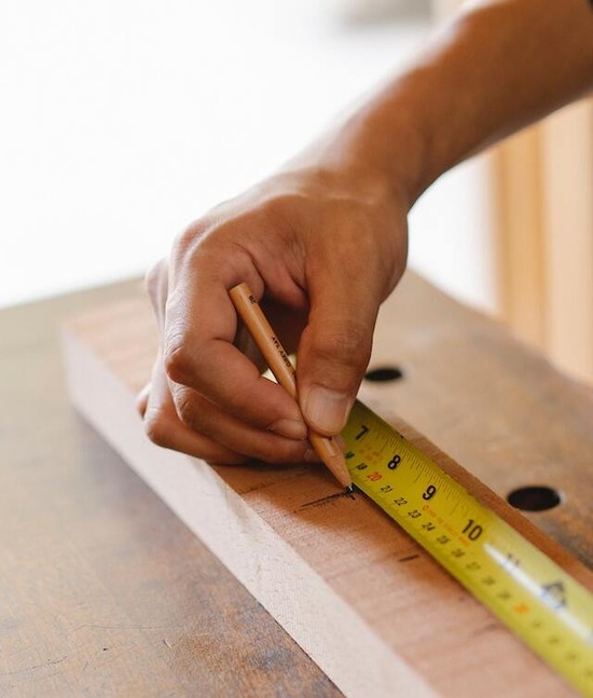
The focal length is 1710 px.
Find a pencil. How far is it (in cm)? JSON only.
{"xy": [285, 373], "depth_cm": 63.0}
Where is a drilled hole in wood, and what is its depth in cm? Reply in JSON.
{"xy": [534, 497], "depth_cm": 68.6}
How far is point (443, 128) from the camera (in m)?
0.707
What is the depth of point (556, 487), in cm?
68.8
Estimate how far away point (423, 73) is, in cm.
70.8
